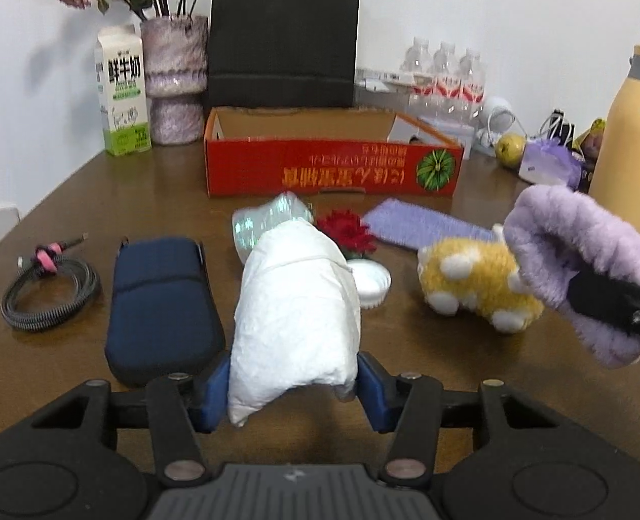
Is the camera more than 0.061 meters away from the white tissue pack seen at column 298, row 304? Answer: yep
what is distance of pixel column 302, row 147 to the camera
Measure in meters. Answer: 0.420 meters
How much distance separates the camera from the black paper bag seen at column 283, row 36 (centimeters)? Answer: 56.7 centimeters
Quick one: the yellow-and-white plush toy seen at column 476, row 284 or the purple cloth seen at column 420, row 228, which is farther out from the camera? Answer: the purple cloth
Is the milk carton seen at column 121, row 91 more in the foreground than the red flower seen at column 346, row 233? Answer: nope
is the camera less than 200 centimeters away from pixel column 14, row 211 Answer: yep
